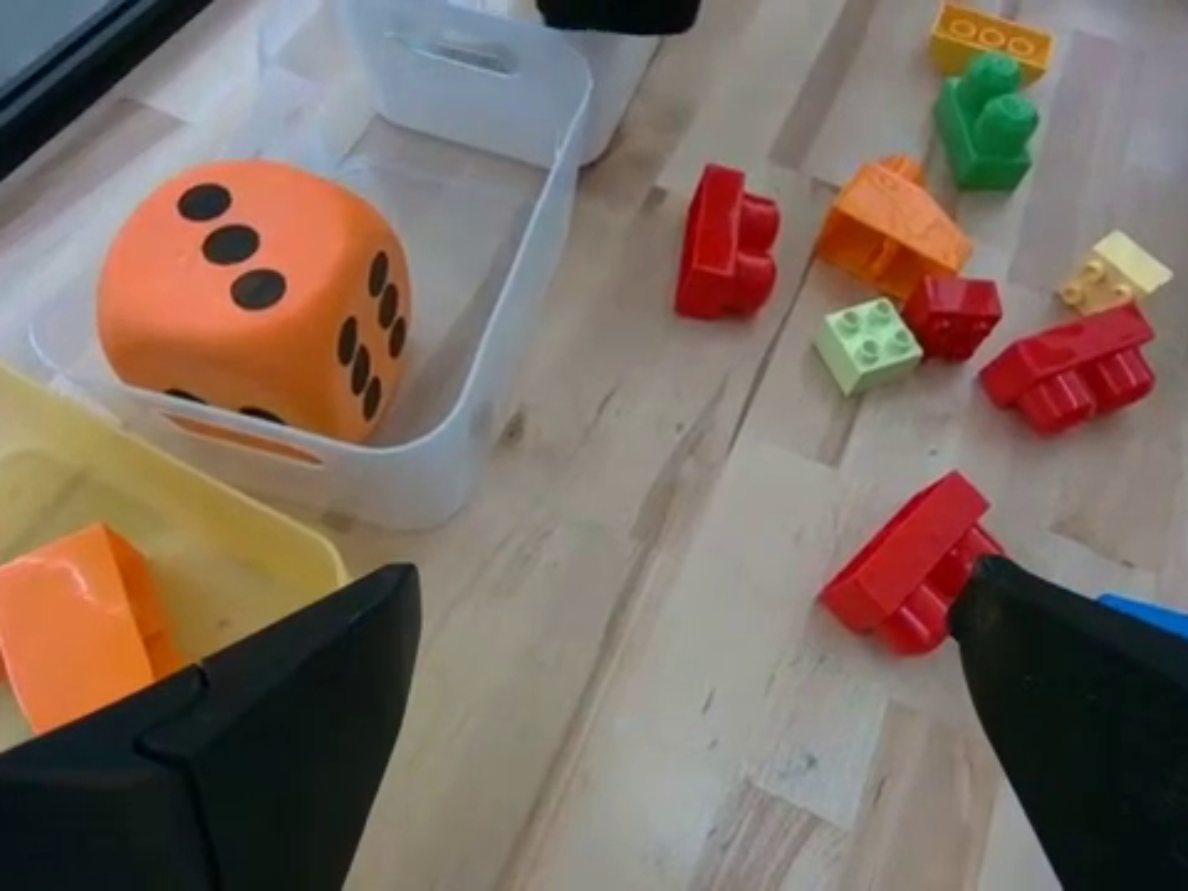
Question: From the camera's spot, on which side of the orange block at 889,238 should I tell someone to look for the orange die at 256,298, left or right?
Answer: left

Question: Measuring x from the photo's centre, increasing to the right, is the light green block at 867,347's horizontal error negative or positive?
Answer: positive

Question: If the photo were rotated a quarter turn counterclockwise, would the light green block at 867,347 end up nearer the top or bottom?
Answer: top

Question: Suppose you trimmed away the right half of the picture. Would most of the orange die at 256,298 remain?
Answer: yes

Question: If this photo were printed on thin paper, held up to a light and viewed from the back, on which side would the orange block at 889,238 be: right or left?
Answer: left

Question: Which one would be too big for the other's tight-fitting case, the orange die at 256,298 or the light green block at 867,347?
Answer: the orange die

